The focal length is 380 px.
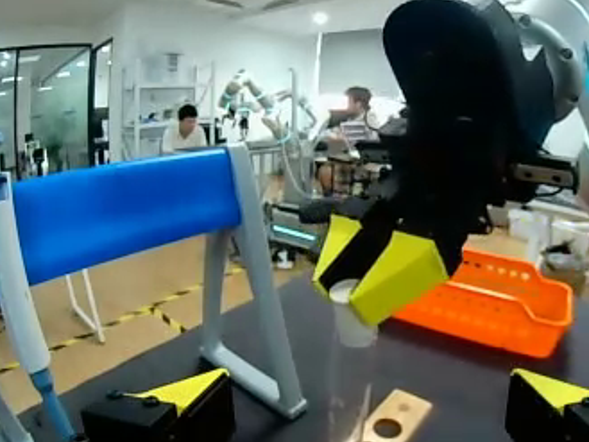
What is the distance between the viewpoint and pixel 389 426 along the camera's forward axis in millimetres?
256

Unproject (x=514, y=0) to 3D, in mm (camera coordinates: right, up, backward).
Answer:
(148, 163, -205)

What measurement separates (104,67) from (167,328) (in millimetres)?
4753

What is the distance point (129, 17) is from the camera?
397.5cm

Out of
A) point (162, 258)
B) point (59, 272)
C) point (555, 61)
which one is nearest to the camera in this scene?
point (555, 61)

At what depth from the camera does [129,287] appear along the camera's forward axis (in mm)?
2345

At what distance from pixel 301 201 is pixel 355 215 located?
287.4 cm

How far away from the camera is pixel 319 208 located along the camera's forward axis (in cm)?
207.2

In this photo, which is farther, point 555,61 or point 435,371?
point 435,371

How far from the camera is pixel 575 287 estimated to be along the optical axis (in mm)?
1799

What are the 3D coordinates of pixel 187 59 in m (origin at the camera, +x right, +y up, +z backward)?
(-1.523, 2.151, -4.689)

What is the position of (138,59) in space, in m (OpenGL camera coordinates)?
(-2.003, 1.967, -4.145)

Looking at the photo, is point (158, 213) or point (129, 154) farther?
point (129, 154)

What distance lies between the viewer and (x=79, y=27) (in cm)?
455.7

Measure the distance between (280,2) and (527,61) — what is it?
16.499 feet

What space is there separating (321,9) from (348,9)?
37.2cm

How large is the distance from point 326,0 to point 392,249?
15.413ft

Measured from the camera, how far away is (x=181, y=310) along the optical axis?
2.075 meters

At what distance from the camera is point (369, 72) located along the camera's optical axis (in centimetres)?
564.4

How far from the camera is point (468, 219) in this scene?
0.527ft

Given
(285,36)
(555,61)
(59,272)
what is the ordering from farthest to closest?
1. (285,36)
2. (59,272)
3. (555,61)

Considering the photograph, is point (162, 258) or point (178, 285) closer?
point (178, 285)

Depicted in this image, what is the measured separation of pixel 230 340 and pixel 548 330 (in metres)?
0.434
